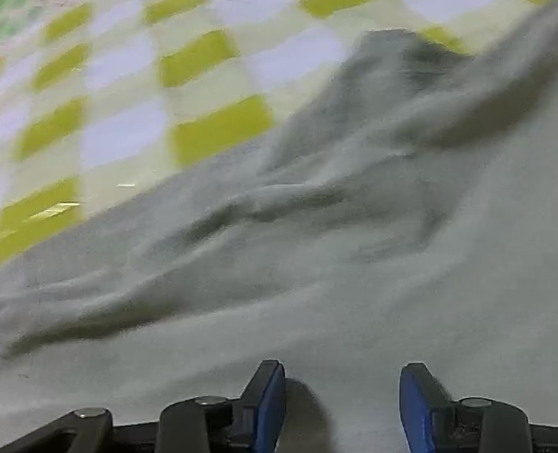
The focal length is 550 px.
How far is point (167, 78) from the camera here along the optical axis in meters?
0.35

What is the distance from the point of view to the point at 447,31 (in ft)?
0.93

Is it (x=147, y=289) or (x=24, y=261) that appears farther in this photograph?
(x=24, y=261)

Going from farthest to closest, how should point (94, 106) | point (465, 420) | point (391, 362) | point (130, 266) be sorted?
point (94, 106)
point (130, 266)
point (391, 362)
point (465, 420)

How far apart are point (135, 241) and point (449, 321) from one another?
123 millimetres

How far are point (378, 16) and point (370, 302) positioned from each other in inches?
8.48

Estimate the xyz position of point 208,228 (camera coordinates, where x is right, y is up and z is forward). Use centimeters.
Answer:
(-2.6, -0.1, 20.2)

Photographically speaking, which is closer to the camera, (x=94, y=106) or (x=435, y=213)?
(x=435, y=213)

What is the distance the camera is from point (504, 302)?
0.15 m

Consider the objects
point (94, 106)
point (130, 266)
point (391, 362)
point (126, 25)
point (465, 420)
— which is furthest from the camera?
point (126, 25)

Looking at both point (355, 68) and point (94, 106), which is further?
point (94, 106)

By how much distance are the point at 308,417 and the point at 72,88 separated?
0.33 m

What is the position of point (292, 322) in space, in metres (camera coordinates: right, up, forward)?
(0.004, -0.030, 0.172)

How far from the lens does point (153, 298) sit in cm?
18.7

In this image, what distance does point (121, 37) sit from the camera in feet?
1.40

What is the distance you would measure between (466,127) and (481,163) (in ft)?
0.05

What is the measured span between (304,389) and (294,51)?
0.730 ft

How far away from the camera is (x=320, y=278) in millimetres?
179

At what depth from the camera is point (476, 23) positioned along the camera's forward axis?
0.923 ft

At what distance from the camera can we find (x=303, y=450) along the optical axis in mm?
143

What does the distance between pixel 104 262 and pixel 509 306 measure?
0.15 meters

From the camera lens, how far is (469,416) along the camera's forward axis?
0.10 metres

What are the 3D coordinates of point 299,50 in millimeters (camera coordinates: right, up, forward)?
(10, 104, 317)
